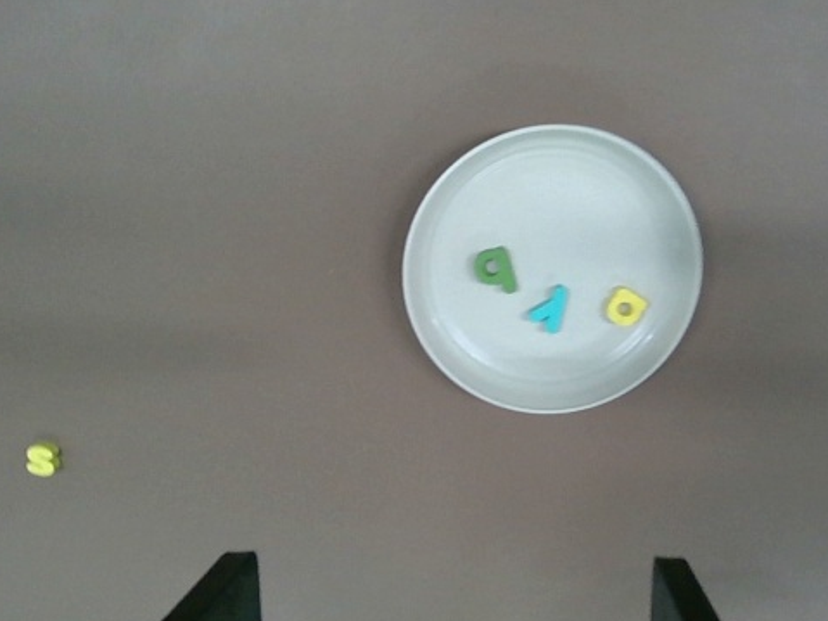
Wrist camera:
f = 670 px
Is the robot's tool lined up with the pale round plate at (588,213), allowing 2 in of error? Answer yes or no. no
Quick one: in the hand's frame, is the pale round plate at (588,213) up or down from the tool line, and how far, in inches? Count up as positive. 4.0
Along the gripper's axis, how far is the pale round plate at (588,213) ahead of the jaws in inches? 11.9
